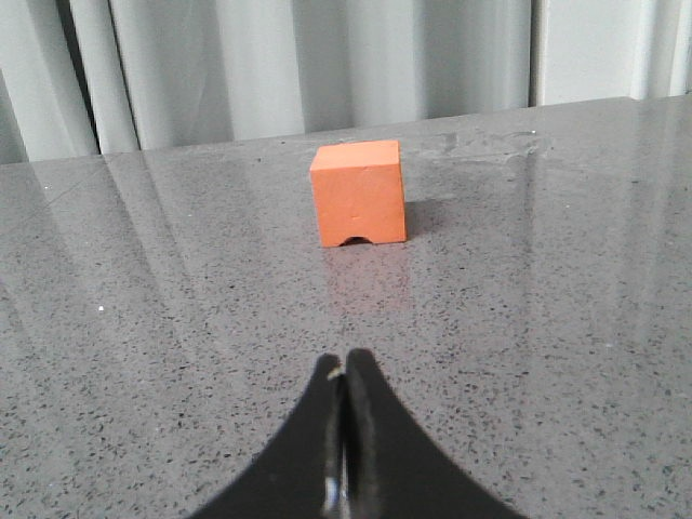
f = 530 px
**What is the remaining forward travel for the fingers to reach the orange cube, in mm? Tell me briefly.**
Roughly 247 mm.

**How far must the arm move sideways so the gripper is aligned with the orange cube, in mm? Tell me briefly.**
9 mm right, approximately.

